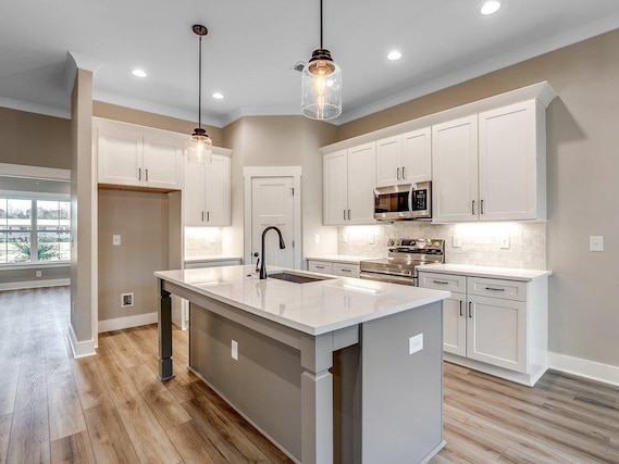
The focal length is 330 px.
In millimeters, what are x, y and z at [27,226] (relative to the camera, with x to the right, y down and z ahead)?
(-6857, -133, 8295)

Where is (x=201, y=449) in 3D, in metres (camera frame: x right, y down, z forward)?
(-0.64, 1.29, 1.99)

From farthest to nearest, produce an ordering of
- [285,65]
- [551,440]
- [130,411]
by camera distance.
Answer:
1. [285,65]
2. [130,411]
3. [551,440]

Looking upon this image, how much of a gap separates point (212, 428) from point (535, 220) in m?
3.01

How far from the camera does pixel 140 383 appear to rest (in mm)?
2877

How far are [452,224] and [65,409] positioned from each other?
3.83 m

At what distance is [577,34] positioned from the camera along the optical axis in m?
2.82

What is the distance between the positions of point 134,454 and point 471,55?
4258 millimetres

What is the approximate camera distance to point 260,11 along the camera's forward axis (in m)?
2.69

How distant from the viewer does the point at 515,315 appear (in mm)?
2706

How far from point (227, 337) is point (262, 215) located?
97.3 inches

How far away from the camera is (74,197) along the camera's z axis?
12.3 ft

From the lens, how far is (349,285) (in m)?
2.25

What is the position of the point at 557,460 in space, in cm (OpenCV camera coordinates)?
(138, 127, 181)

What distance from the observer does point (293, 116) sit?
4.81 m

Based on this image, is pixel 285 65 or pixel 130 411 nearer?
pixel 130 411

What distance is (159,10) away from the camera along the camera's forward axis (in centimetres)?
269

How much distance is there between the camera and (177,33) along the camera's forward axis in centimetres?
300

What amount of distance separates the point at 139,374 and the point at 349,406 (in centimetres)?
230

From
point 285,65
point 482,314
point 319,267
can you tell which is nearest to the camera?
point 482,314

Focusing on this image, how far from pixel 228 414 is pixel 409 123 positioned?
332cm

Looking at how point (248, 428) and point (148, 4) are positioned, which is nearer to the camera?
point (248, 428)

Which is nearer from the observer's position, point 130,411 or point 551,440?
point 551,440
